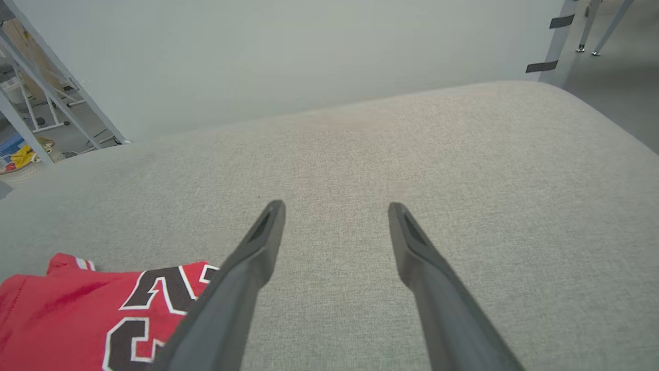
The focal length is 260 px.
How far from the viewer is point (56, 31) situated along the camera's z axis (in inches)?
22.83

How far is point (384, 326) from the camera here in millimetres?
193

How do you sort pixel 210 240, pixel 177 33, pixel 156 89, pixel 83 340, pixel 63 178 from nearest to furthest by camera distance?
pixel 83 340 < pixel 210 240 < pixel 63 178 < pixel 177 33 < pixel 156 89

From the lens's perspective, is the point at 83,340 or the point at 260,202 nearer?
the point at 83,340

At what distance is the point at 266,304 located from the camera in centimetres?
21.9

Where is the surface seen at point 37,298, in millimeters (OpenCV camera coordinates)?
(-258, 100, 212)

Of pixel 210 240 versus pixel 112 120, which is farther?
pixel 112 120

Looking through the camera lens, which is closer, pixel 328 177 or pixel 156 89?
pixel 328 177

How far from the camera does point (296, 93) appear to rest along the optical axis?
0.66 meters

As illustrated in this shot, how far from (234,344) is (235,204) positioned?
0.26 metres

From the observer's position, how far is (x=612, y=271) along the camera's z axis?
188 millimetres

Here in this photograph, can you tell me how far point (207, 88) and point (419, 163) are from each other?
1.982ft

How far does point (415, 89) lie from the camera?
637mm

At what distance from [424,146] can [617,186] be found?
0.19 metres

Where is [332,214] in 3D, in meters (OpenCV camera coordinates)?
(0.003, 0.030, 0.269)

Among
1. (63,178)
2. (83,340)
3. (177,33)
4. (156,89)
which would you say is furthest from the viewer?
(156,89)

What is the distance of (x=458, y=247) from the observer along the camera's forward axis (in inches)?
8.78

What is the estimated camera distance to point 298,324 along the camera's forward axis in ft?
0.67

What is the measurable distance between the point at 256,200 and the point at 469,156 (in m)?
0.25

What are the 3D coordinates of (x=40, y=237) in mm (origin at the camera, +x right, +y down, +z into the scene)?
(-402, 73, 338)

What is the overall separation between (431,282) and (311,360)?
16.0 cm

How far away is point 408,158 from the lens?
31.1 centimetres

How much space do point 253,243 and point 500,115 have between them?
0.39 m
